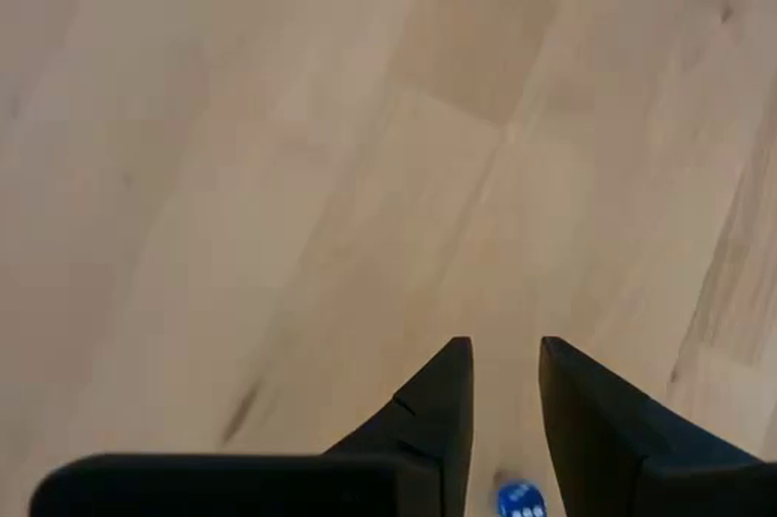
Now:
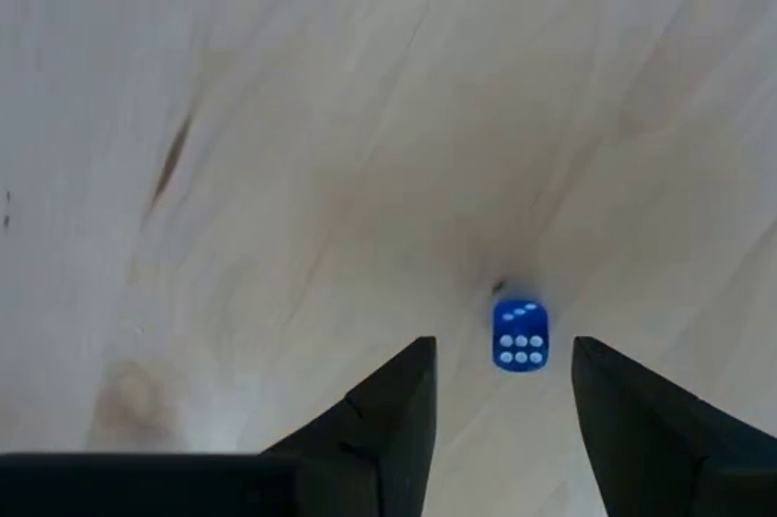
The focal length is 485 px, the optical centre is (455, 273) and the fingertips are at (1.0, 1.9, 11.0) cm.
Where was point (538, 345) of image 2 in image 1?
[540, 515]
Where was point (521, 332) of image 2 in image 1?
[525, 506]
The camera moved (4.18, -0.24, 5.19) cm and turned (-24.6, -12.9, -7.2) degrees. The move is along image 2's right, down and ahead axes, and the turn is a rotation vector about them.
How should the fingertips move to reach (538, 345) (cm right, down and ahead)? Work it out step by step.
In image 1: (540, 515)
Lens distortion: small
Corrected for the turn = (540, 515) rotated by (24.6, 12.9, 7.2) degrees = (626, 310)
Parallax in x = 626 − 538 = 88 px
Pixels from centre = 626 − 455 = 171 px
Depth = (focal length × move right − pixels from centre × move ahead) / parallax = (485 × 4.18 − 171 × 5.19) / 88 = (2027.3 − 887.49) / 88 = 1139.81 / 88 = 13.0 cm
Right of the camera = (x − centre x) × depth / focal length = (538 − 455) × 13.0 / 485 = 2.2 cm
Down from the camera = (y − centre y) × depth / focal length = (345 − 273) × 13.0 / 485 = 1.9 cm
From the fingertips = (right, down, depth) − fingertips = (2.2, 1.9, 13.0) − (1.0, 1.9, 11.0) = (1.2, 0.0, 2.0) cm
Between the fingers? no
